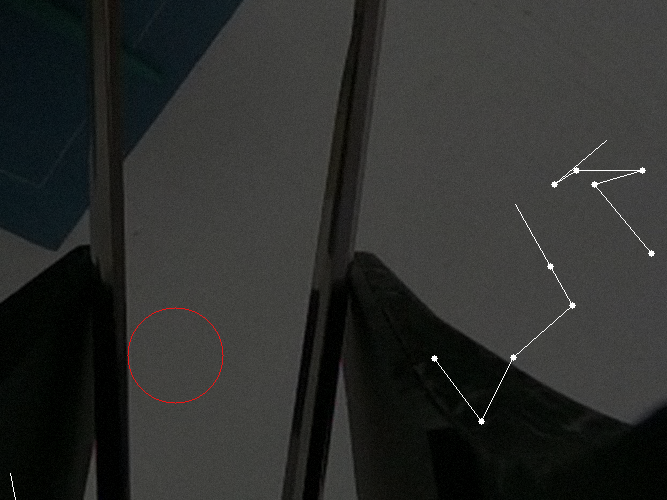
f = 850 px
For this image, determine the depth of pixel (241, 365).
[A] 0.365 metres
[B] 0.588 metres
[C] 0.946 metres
A

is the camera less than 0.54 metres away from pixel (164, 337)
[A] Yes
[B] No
A

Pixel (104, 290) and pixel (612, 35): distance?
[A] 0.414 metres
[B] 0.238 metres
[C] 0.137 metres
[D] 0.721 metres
B

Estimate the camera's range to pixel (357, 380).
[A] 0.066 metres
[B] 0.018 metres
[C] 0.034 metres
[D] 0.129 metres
D

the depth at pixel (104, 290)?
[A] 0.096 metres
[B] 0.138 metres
B

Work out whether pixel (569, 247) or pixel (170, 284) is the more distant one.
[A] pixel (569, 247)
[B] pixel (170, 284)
A

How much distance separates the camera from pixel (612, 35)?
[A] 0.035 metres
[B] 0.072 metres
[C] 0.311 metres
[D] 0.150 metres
C

